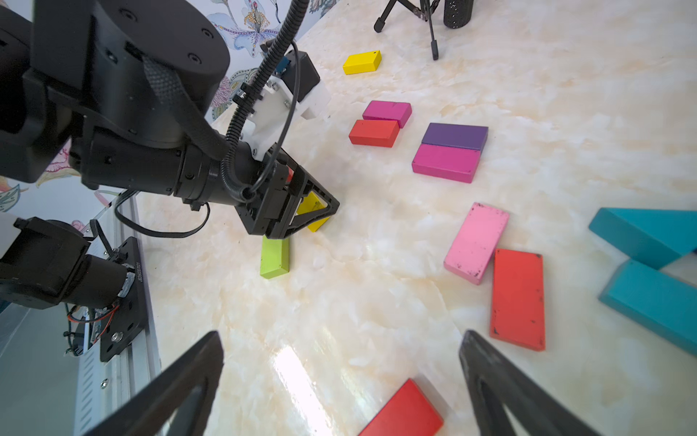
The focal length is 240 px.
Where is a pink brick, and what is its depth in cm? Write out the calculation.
Position in the image: (468, 258)
Opposite edges: (460, 275), (491, 207)
Size in pixels = sqrt((491 - 460)**2 + (275 - 207)**2) = 75 px
True size ~ 6.2 cm
Distance = focal length * true size / size in pixels = 240 * 6.2 / 75 = 19.8 cm
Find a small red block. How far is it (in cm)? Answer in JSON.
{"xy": [407, 416], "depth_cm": 16.5}
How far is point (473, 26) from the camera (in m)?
0.361
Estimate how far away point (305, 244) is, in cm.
28.9
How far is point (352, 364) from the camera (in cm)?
20.7
